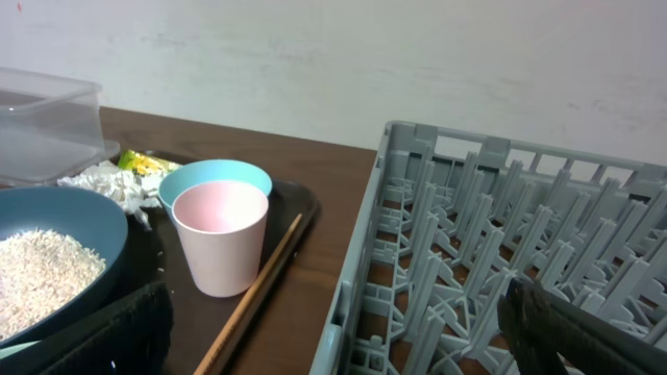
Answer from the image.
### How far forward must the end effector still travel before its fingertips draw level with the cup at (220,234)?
approximately 13.1 cm

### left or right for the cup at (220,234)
left

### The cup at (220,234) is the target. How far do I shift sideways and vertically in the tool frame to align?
7.9 cm left, 6.0 cm down

